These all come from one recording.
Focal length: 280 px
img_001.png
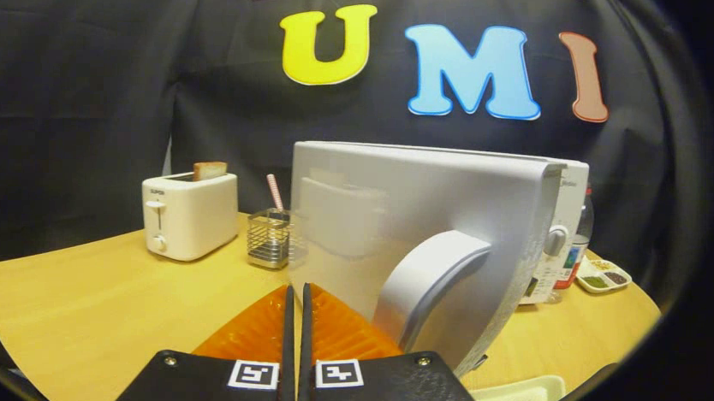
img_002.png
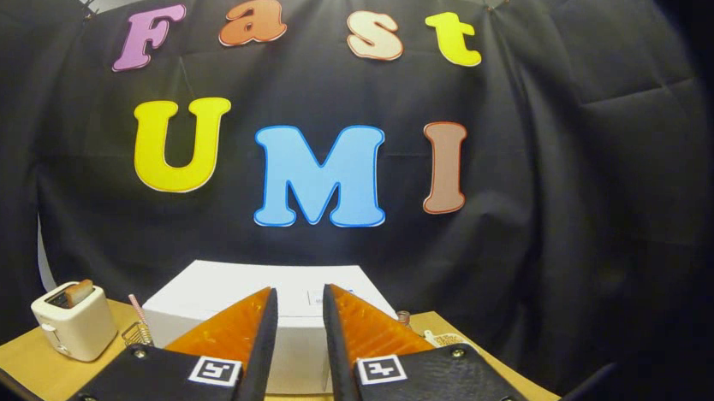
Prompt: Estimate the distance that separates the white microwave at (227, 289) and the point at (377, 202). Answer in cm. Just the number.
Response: 43.2

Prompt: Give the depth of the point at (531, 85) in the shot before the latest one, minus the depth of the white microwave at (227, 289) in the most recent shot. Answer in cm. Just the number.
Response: 9.9

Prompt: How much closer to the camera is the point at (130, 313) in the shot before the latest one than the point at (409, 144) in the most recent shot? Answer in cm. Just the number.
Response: 49.1

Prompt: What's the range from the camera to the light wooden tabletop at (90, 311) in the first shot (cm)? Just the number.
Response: 20.5

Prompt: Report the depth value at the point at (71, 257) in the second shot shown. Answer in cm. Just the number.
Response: 53.3

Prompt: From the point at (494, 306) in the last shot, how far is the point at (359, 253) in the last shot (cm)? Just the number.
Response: 54.6

